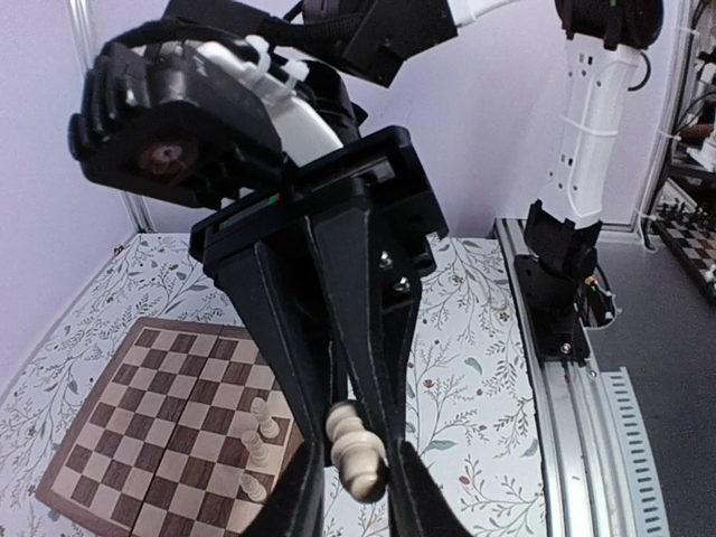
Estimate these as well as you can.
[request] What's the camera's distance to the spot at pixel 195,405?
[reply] The camera sees the spot at pixel 195,405 at a depth of 36.0cm.
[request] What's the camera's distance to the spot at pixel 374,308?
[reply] The camera sees the spot at pixel 374,308 at a depth of 11.7cm.
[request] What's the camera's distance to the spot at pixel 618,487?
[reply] The camera sees the spot at pixel 618,487 at a depth of 26.4cm.
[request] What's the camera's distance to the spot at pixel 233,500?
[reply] The camera sees the spot at pixel 233,500 at a depth of 27.9cm.
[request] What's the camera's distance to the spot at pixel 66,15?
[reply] The camera sees the spot at pixel 66,15 at a depth of 45.9cm.
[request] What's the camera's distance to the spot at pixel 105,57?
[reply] The camera sees the spot at pixel 105,57 at a depth of 6.3cm.
